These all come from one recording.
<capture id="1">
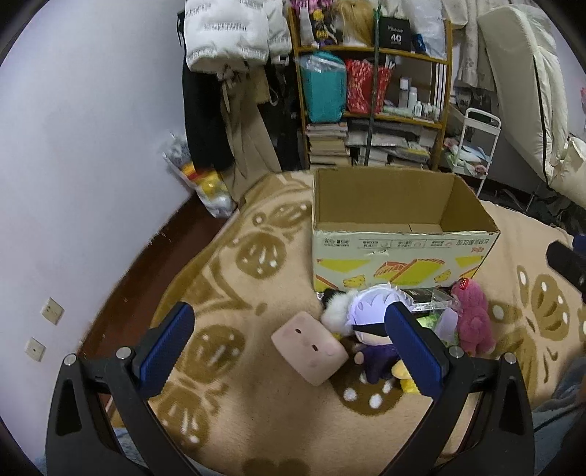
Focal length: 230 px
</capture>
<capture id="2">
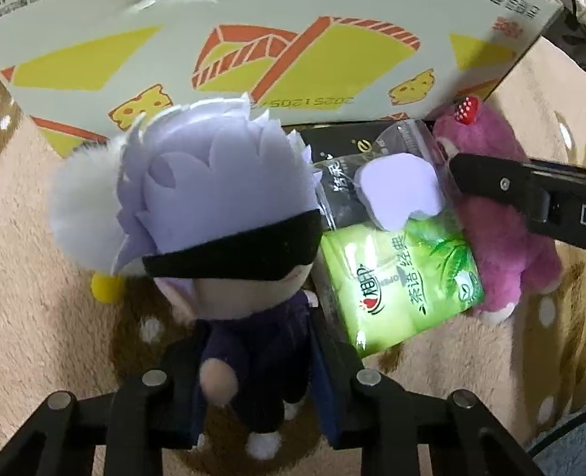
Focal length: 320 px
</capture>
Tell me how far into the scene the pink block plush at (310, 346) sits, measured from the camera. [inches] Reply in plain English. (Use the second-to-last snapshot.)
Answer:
Somewhere near 8 inches.
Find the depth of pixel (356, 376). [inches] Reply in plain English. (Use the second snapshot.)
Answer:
Roughly 3 inches from the viewpoint.
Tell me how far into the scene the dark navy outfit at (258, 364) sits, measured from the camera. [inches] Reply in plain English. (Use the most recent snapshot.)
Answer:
Depth: 4 inches.
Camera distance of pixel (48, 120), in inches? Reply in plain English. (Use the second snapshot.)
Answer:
Somewhere near 4 inches.
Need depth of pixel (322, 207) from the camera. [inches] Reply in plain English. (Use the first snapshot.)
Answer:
I'd say 14 inches.
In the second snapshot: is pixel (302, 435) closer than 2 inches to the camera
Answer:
No
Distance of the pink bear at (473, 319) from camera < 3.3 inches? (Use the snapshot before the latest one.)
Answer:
No
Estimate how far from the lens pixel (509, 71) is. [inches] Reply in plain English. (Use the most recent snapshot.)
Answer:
Maybe 5 inches.
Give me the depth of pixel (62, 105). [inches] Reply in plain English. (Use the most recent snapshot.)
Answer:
I'd say 4 inches.
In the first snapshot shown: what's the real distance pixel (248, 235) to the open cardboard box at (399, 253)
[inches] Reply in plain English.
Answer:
It's about 11 inches.
